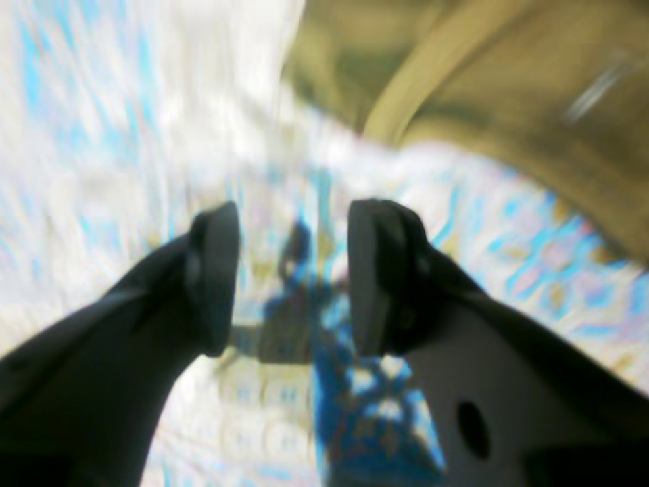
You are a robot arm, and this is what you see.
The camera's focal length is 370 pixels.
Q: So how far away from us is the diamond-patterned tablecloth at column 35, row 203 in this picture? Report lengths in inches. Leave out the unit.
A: 8.8
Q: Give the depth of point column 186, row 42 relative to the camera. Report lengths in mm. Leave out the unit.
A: 204
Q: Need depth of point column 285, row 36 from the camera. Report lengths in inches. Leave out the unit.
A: 7.8
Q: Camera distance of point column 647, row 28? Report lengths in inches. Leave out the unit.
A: 7.0
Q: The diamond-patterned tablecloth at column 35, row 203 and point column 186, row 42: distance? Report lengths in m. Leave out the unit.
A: 0.140
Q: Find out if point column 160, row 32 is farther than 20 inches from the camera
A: no
